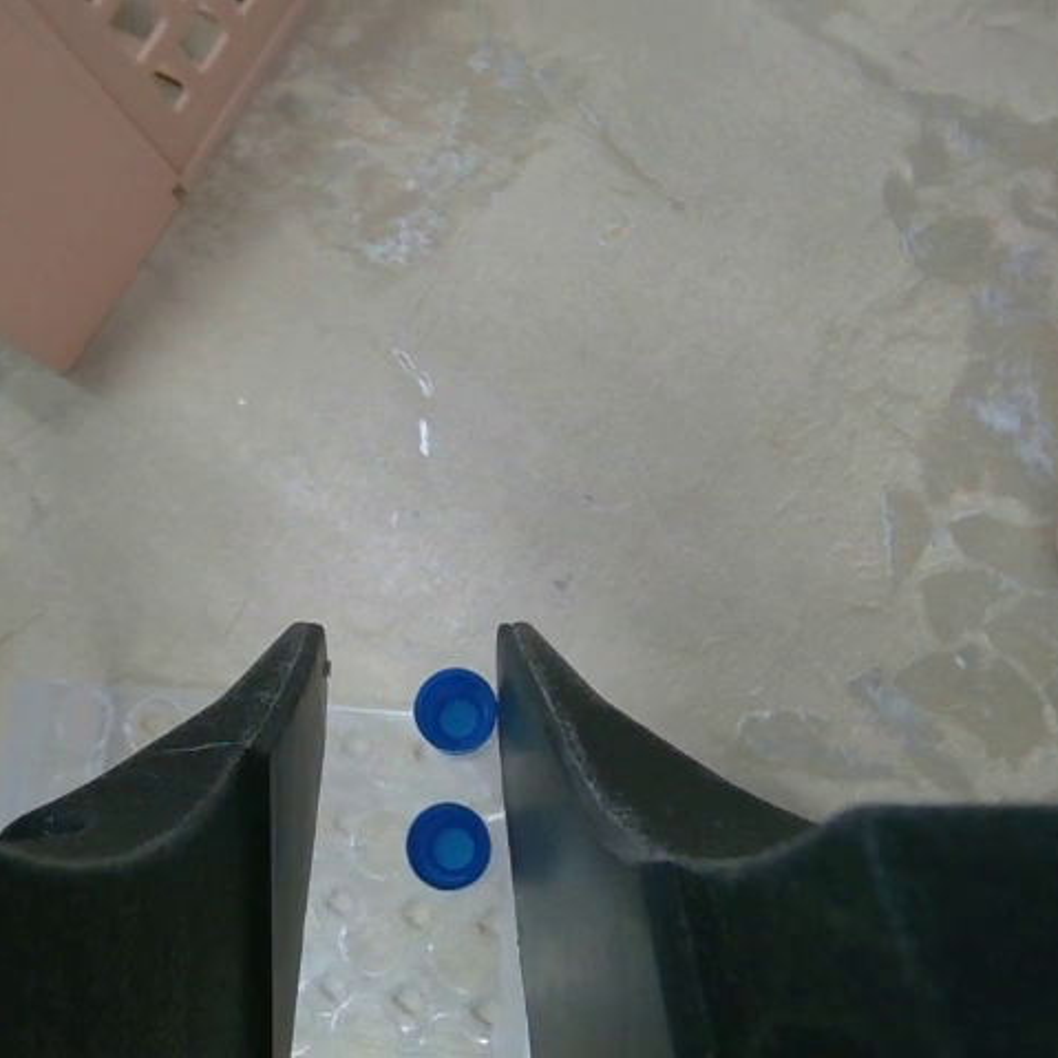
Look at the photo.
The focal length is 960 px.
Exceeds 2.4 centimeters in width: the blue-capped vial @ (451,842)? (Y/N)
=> N
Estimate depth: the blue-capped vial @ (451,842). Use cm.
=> 14.7 centimeters
